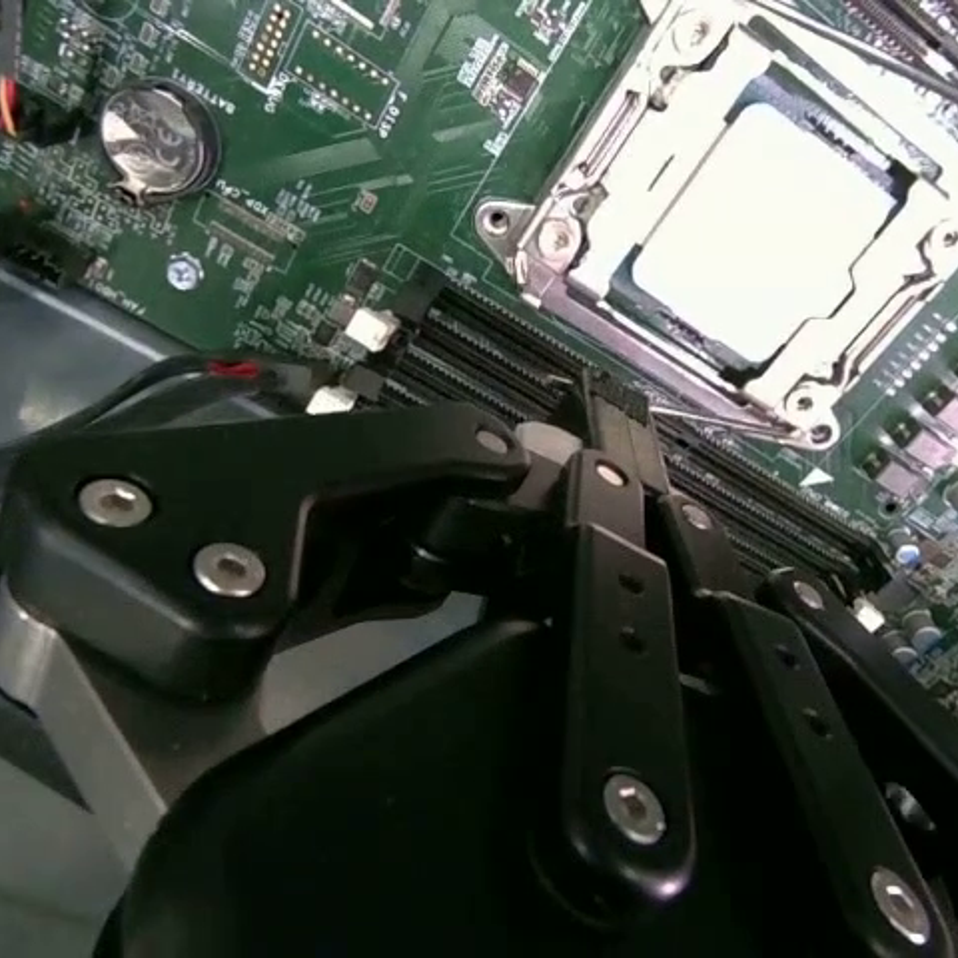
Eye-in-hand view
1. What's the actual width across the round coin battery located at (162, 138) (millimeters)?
Looks like 22 mm.
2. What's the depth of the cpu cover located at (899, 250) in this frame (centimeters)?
That's 16.7 cm.
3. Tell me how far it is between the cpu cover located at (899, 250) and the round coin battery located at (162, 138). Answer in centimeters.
It comes to 15.0 cm.
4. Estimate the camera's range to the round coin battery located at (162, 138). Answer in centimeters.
15.5 cm or so.
